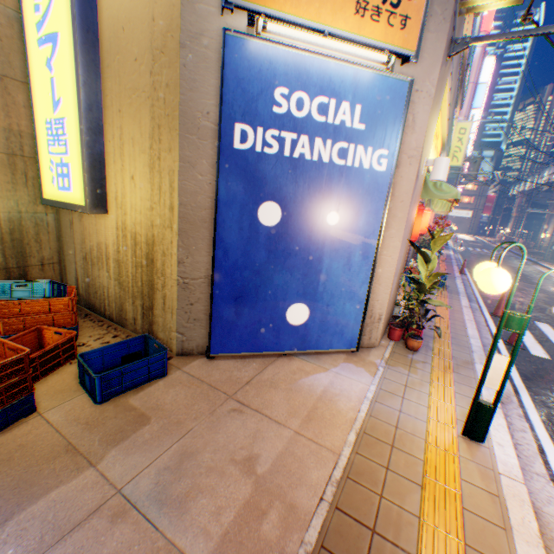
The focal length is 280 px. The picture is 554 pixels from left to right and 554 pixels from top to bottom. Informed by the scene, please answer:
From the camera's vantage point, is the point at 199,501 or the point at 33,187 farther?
the point at 33,187

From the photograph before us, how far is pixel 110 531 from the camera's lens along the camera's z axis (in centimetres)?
213

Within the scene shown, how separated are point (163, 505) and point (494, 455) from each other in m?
3.60

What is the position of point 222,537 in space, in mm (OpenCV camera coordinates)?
(-423, 2039, 2164)

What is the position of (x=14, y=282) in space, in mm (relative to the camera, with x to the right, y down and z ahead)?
(-3588, 77, 3783)

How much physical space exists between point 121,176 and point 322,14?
11.8 ft

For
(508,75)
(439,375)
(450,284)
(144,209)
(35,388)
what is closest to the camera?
(35,388)

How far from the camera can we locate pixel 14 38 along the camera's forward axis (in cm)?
461

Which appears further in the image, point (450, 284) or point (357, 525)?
point (450, 284)

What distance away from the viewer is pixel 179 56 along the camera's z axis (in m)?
3.42

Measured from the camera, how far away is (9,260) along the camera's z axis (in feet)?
17.0

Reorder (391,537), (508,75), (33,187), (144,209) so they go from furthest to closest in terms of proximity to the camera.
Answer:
(508,75), (33,187), (144,209), (391,537)

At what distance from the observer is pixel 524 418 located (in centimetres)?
421

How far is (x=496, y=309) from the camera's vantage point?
8.86 meters

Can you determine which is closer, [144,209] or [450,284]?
[144,209]

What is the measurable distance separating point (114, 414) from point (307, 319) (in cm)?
294

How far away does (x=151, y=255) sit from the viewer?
4.36 m

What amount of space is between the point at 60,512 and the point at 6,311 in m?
3.17

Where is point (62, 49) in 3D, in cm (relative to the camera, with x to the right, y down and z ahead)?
(-316, -335, 409)

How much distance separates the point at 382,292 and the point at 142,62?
5.14m

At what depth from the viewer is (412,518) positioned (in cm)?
245

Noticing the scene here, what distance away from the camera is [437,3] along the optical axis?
3990 millimetres

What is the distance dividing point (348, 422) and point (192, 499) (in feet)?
6.39
